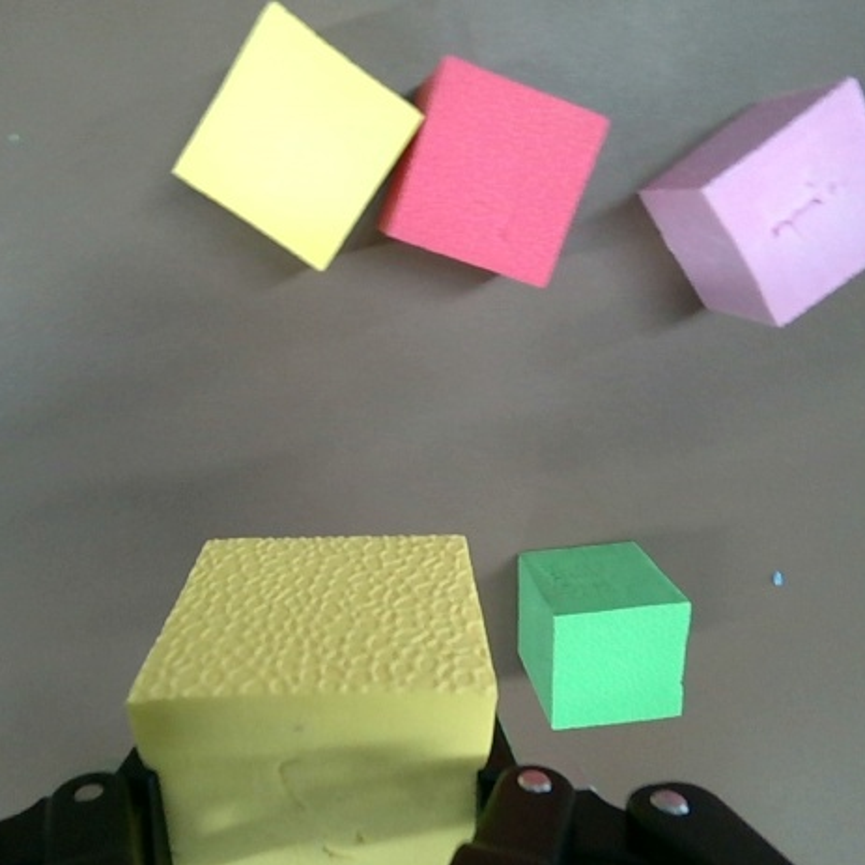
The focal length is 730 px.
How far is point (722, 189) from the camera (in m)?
0.254
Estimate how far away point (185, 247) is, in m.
0.305
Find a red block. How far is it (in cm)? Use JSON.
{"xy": [494, 172], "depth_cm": 24.6}
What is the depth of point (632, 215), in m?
0.311
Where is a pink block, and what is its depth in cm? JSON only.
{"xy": [781, 200], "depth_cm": 25.5}
